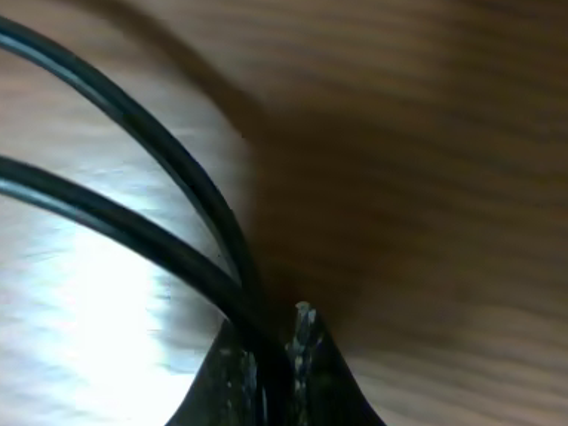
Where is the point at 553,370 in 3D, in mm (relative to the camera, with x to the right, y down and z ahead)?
(53, 31, 98)

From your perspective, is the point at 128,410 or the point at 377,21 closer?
the point at 377,21

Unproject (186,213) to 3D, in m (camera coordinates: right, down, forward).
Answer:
(-0.019, 0.000, 0.091)

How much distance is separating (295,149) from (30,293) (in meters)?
0.061

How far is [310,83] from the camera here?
0.277ft

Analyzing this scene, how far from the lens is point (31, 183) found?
67 millimetres

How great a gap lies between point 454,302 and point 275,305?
0.034 m

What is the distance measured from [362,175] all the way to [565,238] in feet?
0.129

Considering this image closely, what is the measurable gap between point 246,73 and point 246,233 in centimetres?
3.0

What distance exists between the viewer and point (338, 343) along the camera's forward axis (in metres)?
0.097

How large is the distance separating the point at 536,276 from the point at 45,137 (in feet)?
0.315

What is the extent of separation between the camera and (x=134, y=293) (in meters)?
0.095

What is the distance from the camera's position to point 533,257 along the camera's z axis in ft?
0.302

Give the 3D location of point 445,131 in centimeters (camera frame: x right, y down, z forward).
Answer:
(2.9, -1.5, 8.6)

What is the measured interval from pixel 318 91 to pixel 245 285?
37 mm

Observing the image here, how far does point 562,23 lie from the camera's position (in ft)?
0.268

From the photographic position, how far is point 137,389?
10.1 centimetres

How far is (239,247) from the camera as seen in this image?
85mm

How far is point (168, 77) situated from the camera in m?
0.085
